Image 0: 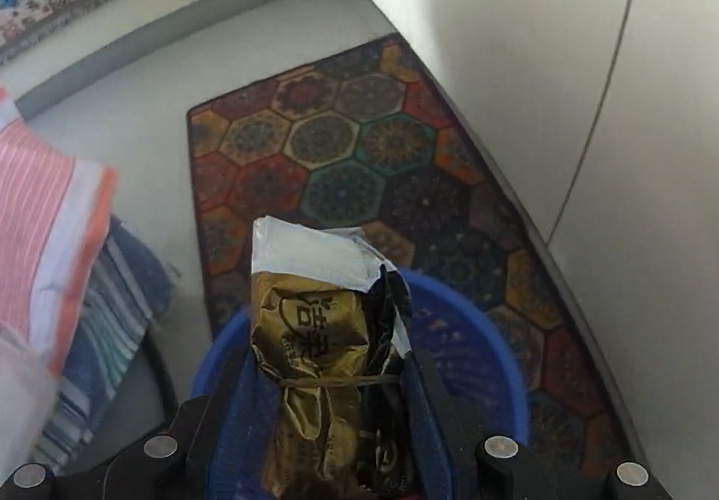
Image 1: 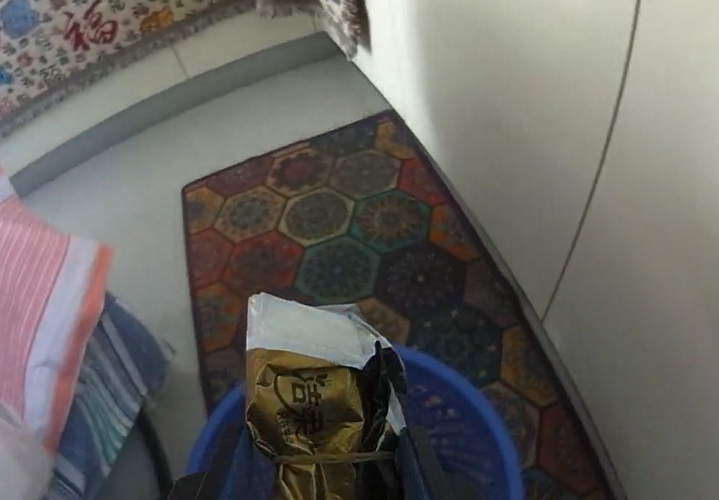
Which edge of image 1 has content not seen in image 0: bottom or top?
top
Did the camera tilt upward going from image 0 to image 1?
yes
